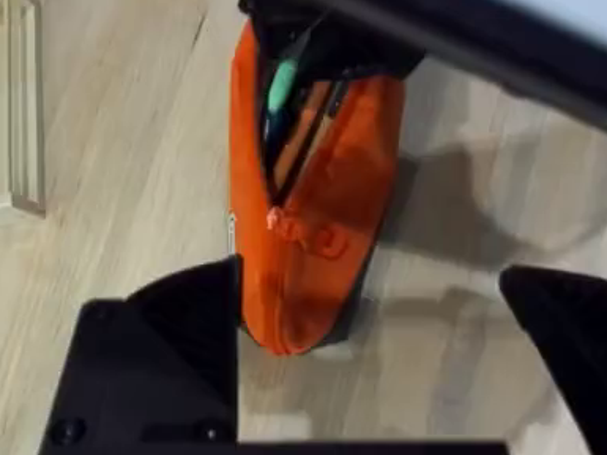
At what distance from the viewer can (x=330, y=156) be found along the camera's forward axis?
314mm

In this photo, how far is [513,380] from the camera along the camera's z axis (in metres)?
0.360

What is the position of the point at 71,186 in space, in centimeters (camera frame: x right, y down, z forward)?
(-17.6, -3.1, 42.1)

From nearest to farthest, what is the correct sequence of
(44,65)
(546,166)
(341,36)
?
(341,36) < (546,166) < (44,65)

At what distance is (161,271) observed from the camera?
39.8 cm

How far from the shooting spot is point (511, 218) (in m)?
0.381

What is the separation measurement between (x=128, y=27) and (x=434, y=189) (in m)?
0.264

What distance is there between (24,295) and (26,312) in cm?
1.3

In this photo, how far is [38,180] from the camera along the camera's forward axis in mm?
416

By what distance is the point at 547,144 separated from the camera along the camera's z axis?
388mm

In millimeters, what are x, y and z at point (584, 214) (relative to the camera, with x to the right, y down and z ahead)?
(172, -7, 376)

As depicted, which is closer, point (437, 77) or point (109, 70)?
point (437, 77)

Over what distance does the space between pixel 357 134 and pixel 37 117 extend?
259 mm

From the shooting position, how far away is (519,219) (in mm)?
380

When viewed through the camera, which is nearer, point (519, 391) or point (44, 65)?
point (519, 391)

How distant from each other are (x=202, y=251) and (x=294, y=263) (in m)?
0.115

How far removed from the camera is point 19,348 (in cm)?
39.8
